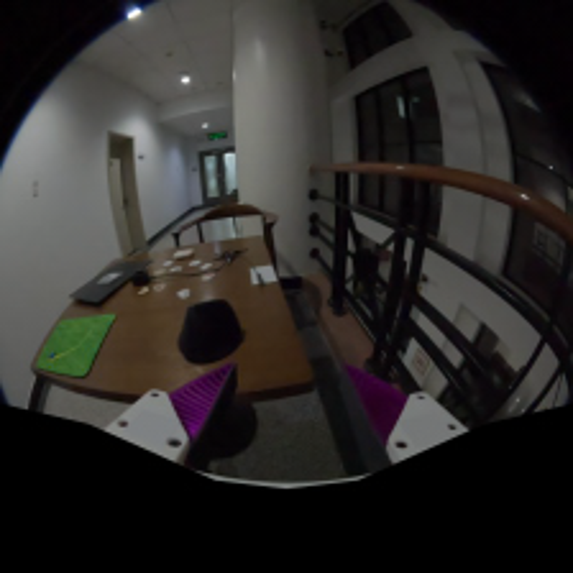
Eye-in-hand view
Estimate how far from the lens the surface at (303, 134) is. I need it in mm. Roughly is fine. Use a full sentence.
The surface at (303, 134) is at a depth of 1356 millimeters.
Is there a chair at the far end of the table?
Yes, there is a wooden chair at the far end of the table.
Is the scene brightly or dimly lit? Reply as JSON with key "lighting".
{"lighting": "dim"}
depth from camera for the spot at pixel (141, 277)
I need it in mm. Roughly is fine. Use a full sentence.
The camera sees the spot at pixel (141, 277) at a depth of 545 millimeters.
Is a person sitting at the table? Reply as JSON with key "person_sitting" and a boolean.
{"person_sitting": false}
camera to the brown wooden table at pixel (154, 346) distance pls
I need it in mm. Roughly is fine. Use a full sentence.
The camera sees the brown wooden table at pixel (154, 346) at a depth of 337 millimeters.
